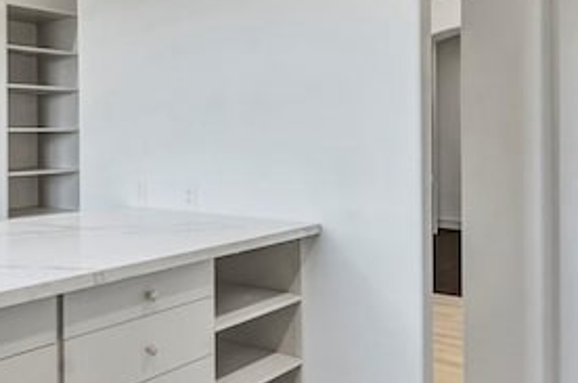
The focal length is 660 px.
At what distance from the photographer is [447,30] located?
7.12 metres

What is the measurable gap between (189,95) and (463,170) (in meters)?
1.33

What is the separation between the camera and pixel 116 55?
302 cm

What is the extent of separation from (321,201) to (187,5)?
104 centimetres

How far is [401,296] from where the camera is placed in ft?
7.76

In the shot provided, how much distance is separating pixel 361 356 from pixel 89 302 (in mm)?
1123

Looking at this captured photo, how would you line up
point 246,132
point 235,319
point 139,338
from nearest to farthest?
1. point 139,338
2. point 235,319
3. point 246,132

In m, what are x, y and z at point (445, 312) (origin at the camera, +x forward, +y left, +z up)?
(5.19, -1.08, -0.86)

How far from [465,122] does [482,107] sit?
0.12m

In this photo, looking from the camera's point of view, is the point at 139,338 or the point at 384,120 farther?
the point at 384,120

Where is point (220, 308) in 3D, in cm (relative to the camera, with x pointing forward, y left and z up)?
(236, 25, -41)

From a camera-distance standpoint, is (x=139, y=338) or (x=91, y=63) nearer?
(x=139, y=338)

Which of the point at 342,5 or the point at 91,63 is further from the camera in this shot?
the point at 91,63

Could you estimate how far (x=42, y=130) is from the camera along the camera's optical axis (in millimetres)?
4163

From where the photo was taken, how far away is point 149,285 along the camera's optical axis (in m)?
1.87

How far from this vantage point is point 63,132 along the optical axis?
4474 millimetres

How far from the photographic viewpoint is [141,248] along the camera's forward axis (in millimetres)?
1960

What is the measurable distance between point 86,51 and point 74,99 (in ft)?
4.65

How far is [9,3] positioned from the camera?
3.90 metres

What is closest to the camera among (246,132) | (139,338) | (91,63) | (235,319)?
(139,338)

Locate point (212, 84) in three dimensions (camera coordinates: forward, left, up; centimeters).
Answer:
(272, 32, 45)

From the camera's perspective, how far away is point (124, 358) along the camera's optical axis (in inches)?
70.5

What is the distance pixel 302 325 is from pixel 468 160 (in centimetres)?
119
